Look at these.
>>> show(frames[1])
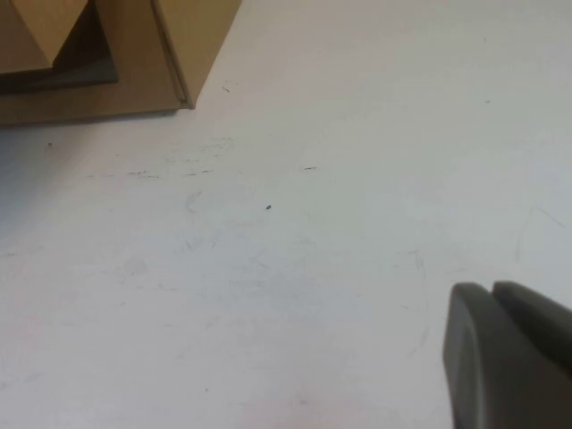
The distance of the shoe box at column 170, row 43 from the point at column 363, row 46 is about 7.3 inches.
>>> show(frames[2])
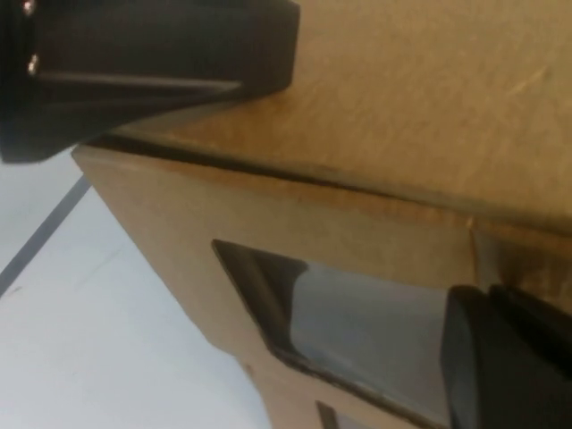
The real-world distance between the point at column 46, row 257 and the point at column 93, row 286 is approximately 3.9 inches.
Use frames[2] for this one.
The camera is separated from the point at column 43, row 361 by 20.2 inches.
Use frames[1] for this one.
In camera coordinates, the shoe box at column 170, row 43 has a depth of 17.2 inches.
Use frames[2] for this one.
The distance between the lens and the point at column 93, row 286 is 22.3 inches.
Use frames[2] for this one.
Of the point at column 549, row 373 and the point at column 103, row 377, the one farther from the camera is the point at column 103, row 377.
